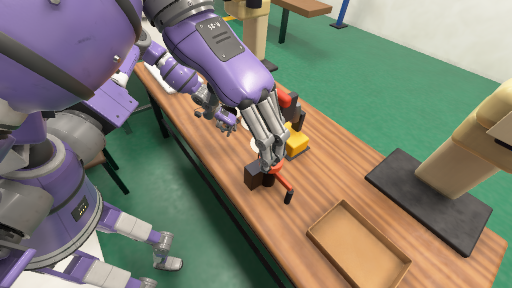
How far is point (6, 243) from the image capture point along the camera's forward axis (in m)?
0.343

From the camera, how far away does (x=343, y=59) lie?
3626mm

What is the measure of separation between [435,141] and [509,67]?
2380mm

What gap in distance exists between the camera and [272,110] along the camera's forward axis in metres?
0.214

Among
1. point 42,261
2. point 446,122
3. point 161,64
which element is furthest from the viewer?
point 446,122

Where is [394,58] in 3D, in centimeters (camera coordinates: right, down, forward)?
(246.8, -152.3, 378.5)

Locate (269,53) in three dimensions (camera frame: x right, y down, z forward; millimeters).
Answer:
(229, -1534, 3600)

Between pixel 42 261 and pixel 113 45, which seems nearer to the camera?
pixel 113 45

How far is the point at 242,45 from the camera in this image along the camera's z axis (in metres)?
0.207

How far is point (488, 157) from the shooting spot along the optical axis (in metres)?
0.640

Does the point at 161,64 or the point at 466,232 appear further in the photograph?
the point at 466,232

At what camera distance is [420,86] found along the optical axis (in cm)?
317.5

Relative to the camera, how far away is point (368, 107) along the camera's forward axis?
272.9cm

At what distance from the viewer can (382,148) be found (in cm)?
224.6

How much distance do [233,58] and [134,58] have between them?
0.630 metres

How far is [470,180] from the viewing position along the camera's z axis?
2.715ft

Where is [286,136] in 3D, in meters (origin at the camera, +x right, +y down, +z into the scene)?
(0.032, -0.008, 0.225)

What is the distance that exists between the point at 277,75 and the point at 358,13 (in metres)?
3.035

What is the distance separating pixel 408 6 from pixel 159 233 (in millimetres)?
5265

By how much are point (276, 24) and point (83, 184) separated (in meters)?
4.911

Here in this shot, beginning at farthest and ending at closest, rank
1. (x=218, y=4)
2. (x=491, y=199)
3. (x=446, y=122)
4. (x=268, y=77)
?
(x=218, y=4) > (x=446, y=122) > (x=491, y=199) > (x=268, y=77)

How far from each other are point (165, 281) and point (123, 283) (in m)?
0.607

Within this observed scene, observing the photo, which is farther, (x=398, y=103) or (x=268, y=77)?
(x=398, y=103)
